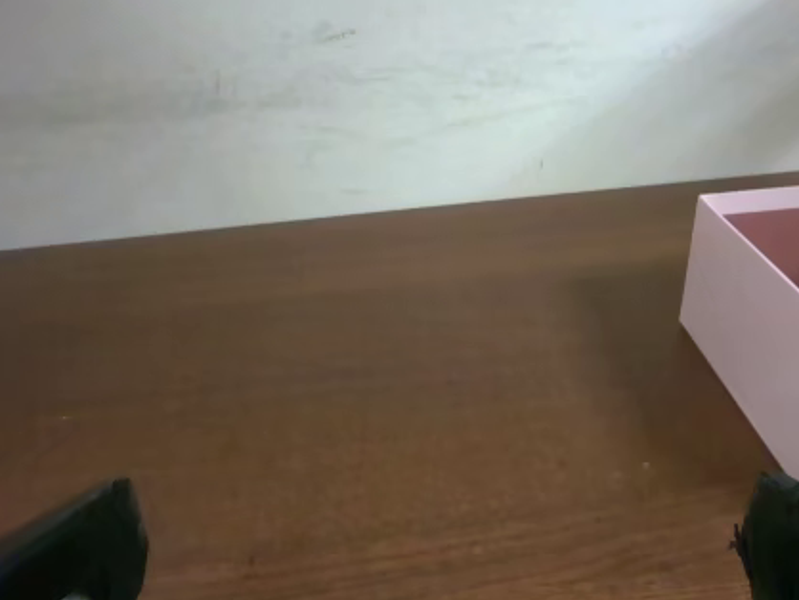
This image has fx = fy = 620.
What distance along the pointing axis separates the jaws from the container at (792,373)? 177 mm
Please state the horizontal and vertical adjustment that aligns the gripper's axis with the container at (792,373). right by 164 mm / down by 94 mm
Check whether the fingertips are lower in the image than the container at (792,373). yes
